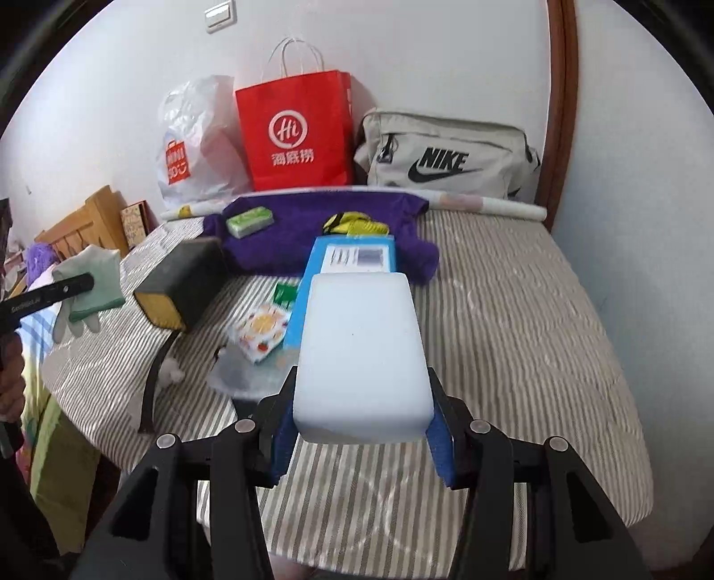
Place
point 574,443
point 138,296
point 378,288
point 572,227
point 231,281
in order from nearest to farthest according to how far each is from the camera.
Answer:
point 378,288 < point 574,443 < point 138,296 < point 231,281 < point 572,227

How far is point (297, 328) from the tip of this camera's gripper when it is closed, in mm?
89

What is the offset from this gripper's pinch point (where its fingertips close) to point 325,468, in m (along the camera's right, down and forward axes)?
(-0.029, 0.087, 0.049)

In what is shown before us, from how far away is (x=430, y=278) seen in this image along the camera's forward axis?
0.315 m

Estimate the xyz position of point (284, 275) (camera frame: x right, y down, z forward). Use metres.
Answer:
(-0.102, -0.037, 0.346)

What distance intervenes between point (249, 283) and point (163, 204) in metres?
0.737

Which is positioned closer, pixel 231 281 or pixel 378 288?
pixel 378 288

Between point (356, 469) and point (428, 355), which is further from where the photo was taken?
point (428, 355)

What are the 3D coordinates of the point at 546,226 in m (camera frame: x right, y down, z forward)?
(0.489, -0.204, 0.594)

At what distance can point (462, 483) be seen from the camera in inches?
2.40

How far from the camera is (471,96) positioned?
0.456 meters

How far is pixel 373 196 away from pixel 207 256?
11.70 inches

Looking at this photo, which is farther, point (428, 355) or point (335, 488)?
point (428, 355)

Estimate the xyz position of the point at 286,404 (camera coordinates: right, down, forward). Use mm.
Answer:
(-26, 35, 87)

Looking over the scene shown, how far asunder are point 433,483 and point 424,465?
17 millimetres

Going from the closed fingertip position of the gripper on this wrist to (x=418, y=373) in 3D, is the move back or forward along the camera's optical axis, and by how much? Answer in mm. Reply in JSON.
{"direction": "back", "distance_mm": 30}

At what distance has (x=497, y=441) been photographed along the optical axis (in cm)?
6.7

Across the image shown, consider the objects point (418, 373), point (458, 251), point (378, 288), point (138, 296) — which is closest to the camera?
point (418, 373)

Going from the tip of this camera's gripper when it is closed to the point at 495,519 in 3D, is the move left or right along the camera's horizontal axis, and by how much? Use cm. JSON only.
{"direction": "right", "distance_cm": 2.8}

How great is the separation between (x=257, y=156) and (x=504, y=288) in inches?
21.70

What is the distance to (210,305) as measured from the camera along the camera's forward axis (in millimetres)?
314

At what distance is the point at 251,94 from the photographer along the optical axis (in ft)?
1.354

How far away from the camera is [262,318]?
0.273 meters

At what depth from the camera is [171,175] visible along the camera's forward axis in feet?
1.583

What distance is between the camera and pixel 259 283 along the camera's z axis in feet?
1.122

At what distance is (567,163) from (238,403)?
0.773 meters

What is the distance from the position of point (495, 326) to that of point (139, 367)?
16.32 inches
